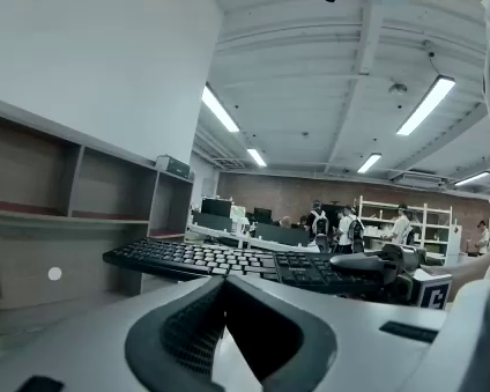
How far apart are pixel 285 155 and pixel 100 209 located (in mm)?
4157

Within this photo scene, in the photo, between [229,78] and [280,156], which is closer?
[229,78]

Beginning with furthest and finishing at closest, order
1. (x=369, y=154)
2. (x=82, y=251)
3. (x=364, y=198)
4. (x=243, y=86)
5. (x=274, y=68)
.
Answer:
1. (x=364, y=198)
2. (x=369, y=154)
3. (x=243, y=86)
4. (x=274, y=68)
5. (x=82, y=251)

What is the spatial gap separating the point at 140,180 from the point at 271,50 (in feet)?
6.476

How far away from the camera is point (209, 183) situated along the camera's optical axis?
4580mm

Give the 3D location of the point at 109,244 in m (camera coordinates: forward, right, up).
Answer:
(0.420, -0.403, -0.150)

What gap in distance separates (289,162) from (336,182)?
51.26 inches

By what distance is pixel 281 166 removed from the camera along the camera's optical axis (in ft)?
14.720

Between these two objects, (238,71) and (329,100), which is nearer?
(238,71)

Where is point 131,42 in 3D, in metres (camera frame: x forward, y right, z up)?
(0.355, -0.329, 0.477)

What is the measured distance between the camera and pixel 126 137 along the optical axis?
0.437m

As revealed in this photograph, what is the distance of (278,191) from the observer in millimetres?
4405

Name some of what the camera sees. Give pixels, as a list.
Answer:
- desk [33, 316]
- keyboard [227, 262]

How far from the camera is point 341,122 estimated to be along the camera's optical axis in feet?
8.553

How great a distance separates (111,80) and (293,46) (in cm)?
191.4

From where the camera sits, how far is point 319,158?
4038 millimetres

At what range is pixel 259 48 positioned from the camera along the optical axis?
1.561m

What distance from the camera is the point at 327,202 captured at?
417.5cm
